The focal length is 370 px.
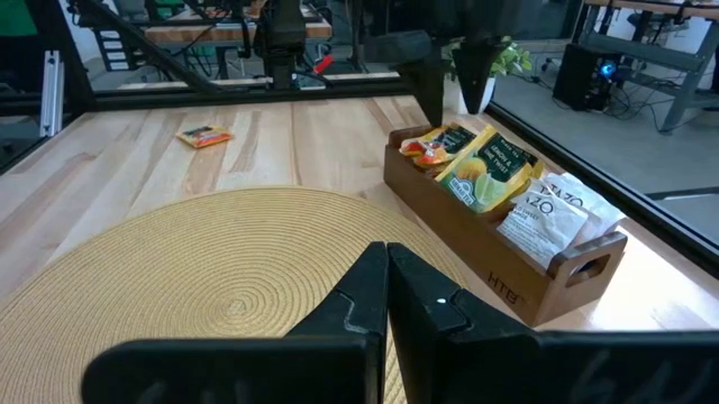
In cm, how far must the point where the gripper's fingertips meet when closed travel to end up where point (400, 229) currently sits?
26.3

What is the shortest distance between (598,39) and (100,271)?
3985 mm

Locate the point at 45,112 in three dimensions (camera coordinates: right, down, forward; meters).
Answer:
(-0.502, -0.143, 0.578)

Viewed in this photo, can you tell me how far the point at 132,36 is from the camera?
614mm

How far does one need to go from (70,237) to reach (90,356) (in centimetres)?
16.8

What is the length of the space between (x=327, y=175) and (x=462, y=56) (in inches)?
8.20

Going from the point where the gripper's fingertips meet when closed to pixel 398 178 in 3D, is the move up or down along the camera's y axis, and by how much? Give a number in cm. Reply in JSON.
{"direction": "up", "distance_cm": 4.4}

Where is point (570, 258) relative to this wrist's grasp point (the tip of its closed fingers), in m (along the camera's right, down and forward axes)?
(0.132, 0.020, 0.133)

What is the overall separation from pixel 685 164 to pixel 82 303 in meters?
3.24

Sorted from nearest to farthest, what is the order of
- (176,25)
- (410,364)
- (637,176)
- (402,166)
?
(410,364), (402,166), (176,25), (637,176)

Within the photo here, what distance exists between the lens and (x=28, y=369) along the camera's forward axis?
236 millimetres

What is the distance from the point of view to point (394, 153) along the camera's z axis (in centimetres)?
41.8

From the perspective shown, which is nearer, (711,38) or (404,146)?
(404,146)

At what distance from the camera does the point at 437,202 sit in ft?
1.17

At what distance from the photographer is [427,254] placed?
338 mm

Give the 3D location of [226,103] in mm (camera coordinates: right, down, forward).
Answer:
(-258, -192, 714)

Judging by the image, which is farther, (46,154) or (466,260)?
(46,154)

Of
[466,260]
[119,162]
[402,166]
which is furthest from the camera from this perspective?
[119,162]

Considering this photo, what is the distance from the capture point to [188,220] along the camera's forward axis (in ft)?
1.25

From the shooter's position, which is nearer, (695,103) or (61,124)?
(61,124)

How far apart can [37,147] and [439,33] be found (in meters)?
0.60

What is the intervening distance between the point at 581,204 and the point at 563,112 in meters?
3.52

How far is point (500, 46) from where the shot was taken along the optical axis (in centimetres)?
36.7

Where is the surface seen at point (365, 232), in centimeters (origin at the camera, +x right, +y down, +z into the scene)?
(0.8, 3.1, 36.4)

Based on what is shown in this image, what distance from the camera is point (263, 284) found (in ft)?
0.99

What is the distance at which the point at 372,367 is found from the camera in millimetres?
39

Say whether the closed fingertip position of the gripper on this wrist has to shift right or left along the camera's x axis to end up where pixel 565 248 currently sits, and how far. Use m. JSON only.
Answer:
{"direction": "right", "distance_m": 0.138}
